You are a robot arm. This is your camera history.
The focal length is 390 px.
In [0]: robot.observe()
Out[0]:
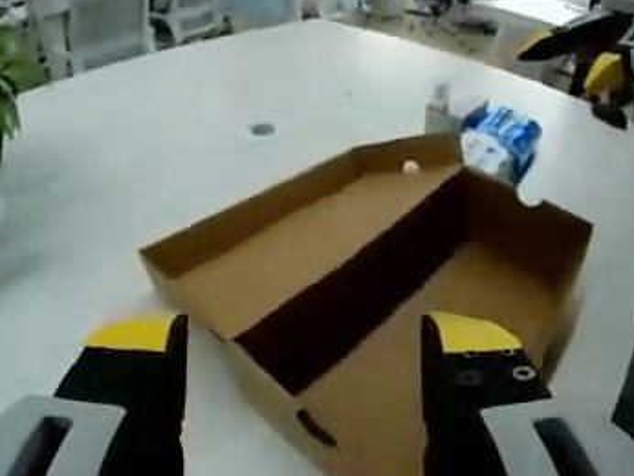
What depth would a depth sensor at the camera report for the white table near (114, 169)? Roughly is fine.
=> Roughly 503 millimetres.
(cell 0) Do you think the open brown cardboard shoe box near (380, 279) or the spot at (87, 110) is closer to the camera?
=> The open brown cardboard shoe box near (380, 279).
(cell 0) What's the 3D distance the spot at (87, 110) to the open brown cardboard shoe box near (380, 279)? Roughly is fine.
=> Roughly 657 millimetres.
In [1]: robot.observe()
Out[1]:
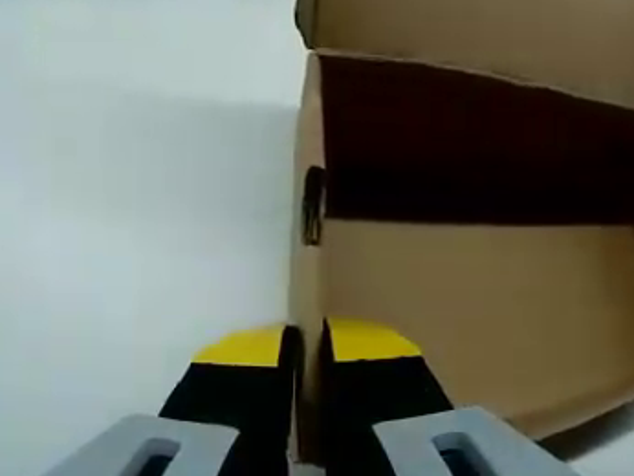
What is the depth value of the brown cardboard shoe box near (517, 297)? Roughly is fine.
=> Roughly 205 millimetres.
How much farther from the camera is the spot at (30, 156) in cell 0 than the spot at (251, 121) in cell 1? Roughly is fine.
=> 270 millimetres.
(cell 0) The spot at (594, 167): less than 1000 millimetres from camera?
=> Yes.
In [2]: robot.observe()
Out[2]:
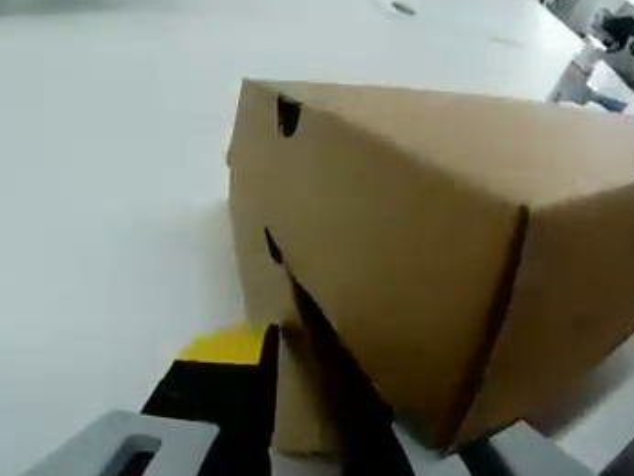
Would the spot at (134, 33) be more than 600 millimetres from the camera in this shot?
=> No.
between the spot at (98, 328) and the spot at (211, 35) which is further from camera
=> The spot at (211, 35).
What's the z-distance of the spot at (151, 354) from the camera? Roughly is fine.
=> Roughly 174 millimetres.
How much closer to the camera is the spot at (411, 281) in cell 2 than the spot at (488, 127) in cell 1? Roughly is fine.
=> 123 millimetres.
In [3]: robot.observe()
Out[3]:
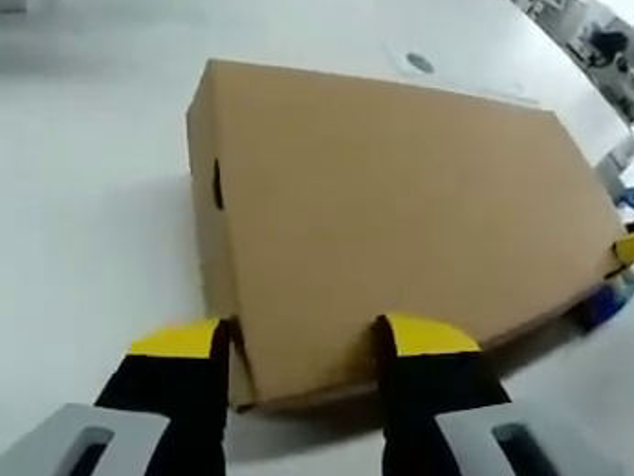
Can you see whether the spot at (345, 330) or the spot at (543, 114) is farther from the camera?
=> The spot at (543, 114).
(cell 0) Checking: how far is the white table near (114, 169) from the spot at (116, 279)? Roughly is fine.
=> Roughly 218 millimetres.
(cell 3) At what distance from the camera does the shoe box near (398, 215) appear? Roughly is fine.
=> Roughly 156 millimetres.
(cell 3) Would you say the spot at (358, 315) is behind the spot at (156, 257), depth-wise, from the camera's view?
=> No.
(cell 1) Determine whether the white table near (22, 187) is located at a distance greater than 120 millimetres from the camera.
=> Yes.
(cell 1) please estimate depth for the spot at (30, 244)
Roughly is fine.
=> Roughly 179 millimetres.
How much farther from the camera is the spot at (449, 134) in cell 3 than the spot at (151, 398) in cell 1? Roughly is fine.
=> 32 millimetres.
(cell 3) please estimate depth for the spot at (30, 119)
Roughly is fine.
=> Roughly 216 millimetres.
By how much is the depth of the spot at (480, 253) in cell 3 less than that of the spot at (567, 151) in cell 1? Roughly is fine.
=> 41 millimetres.
